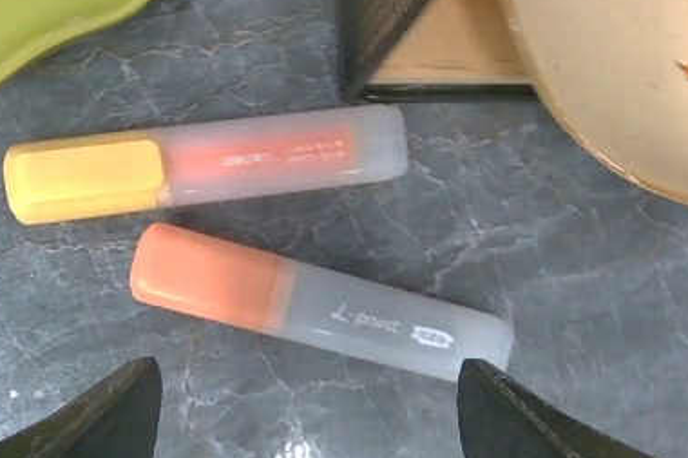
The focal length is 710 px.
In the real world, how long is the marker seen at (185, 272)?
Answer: About 11.7cm
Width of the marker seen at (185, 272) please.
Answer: About 2.3cm
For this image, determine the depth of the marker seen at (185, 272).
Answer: About 20.3cm
